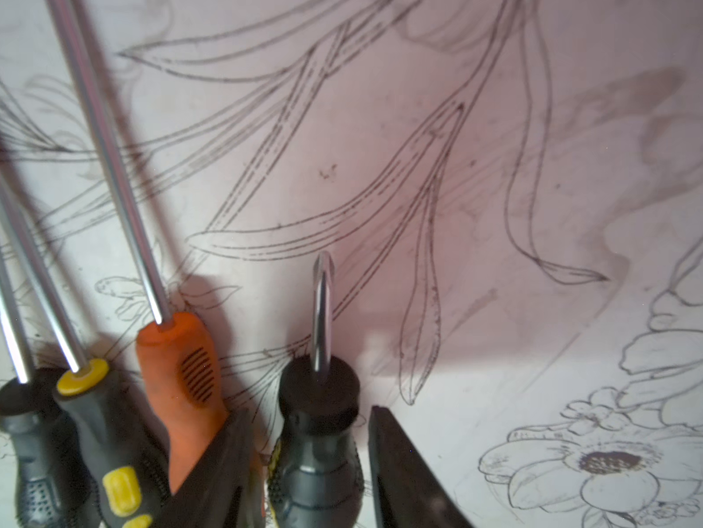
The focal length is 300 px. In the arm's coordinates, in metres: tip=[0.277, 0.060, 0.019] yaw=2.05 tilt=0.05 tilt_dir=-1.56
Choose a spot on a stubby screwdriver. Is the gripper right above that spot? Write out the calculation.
Stubby screwdriver: at (317, 456)
Where the gripper would land: (311, 427)
Gap right in the picture: about 0.001 m
Gap up in the picture: about -0.002 m
Picture right, in the arm's axes = (cos(yaw), sin(yaw)) = (cos(2.05), sin(2.05)) = (-0.461, 0.887)
Picture up, in the arm's axes = (-sin(yaw), cos(yaw)) = (-0.887, -0.461)
Move = gap right * picture right + gap up * picture up = 0.001 * (-0.461, 0.887) + (-0.002) * (-0.887, -0.461) = (0.001, 0.002) m
Target = tip + move = (0.277, 0.060) + (0.001, 0.002) = (0.278, 0.062) m
Length of the move = sqrt(0.001^2 + 0.002^2) = 0.002 m
Lined up (within 0.02 m)? 0.002 < 0.02, so yes
